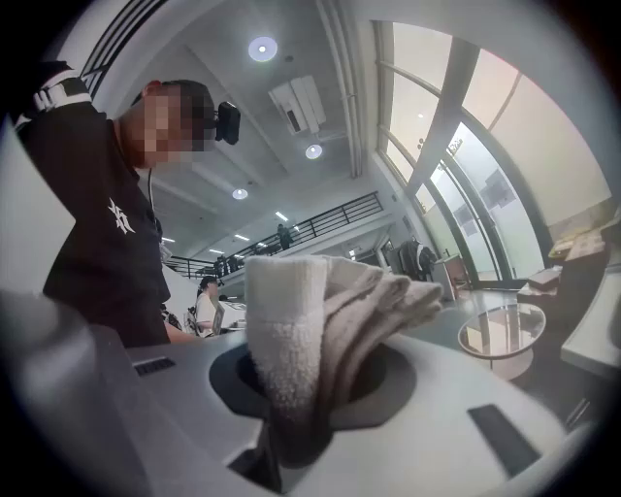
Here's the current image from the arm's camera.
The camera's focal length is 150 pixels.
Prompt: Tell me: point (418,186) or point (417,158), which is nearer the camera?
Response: point (417,158)

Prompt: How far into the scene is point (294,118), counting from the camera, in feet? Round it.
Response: 9

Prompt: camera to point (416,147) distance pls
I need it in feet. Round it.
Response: 8

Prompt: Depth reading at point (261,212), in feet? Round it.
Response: 21

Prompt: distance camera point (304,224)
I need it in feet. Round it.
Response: 19

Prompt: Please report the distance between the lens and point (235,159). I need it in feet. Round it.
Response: 14

